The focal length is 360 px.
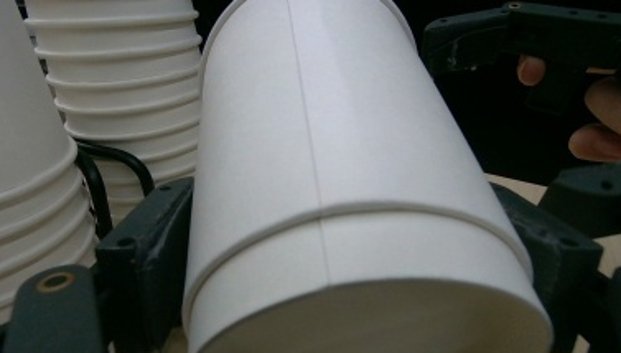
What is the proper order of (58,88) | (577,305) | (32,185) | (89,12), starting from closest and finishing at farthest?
(577,305)
(32,185)
(89,12)
(58,88)

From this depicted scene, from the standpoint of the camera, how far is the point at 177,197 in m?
0.09

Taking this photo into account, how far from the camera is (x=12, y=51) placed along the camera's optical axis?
121 millimetres

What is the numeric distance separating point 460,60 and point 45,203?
192mm

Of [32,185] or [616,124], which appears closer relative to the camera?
[32,185]

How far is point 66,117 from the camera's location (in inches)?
7.37

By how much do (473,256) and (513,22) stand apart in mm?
159

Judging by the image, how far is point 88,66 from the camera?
166 mm

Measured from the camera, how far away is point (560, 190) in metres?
0.11

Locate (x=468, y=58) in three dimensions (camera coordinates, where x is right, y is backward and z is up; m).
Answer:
(0.076, -0.174, 0.057)

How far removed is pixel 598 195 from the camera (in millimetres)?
98

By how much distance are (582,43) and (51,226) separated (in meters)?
0.23

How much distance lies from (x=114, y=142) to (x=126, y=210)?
0.04 metres

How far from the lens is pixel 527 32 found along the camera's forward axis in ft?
0.54

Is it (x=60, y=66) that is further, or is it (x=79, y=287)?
(x=60, y=66)

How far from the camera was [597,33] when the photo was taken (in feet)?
0.49

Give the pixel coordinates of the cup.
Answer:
[336, 141]

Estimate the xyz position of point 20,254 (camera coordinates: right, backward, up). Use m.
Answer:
(-0.109, -0.129, -0.029)
